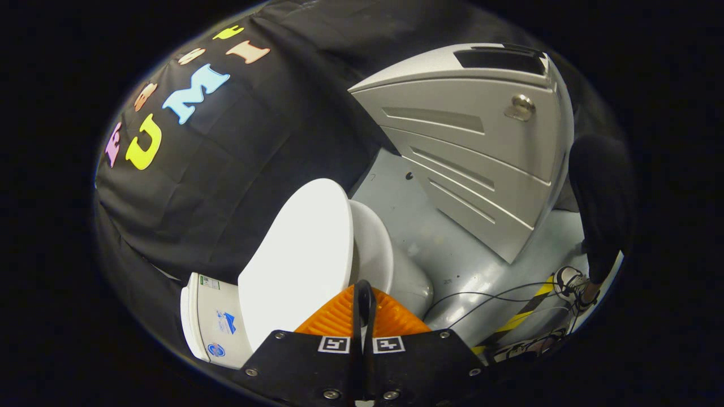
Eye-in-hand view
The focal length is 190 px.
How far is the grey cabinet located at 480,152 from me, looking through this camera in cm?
19.1 centimeters

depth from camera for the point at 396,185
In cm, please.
81.0 centimeters

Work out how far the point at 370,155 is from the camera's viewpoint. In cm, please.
126.8 centimeters

